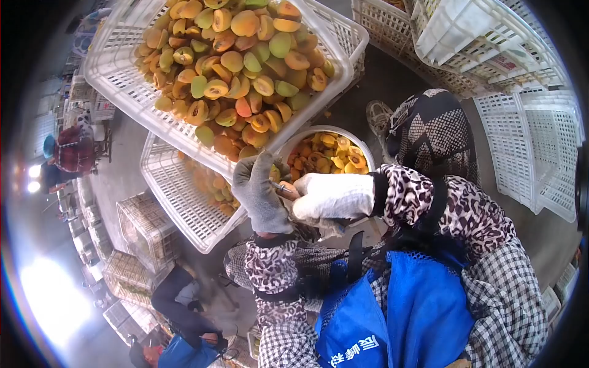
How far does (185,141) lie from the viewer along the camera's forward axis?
0.331 m

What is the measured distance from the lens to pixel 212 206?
0.835 metres

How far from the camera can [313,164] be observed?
0.529 metres

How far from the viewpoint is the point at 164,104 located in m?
0.307

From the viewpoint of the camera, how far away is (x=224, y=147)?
15.93 inches

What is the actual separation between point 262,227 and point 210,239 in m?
0.551

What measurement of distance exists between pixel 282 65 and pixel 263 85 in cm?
5.5

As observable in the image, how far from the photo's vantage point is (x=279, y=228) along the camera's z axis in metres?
0.277

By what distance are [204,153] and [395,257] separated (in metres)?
0.400

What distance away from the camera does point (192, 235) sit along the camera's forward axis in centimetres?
64.1

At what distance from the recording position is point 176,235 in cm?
102.7

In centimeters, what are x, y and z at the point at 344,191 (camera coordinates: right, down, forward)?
(5.1, 0.3, 22.7)

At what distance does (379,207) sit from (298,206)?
110mm

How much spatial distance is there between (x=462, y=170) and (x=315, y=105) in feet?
0.960

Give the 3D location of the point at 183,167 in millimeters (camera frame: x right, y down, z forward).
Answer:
(-626, -113, 837)

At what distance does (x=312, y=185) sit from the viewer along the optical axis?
25.2 centimetres

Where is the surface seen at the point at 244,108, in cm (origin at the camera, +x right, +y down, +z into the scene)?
(-12.3, -16.9, 35.6)
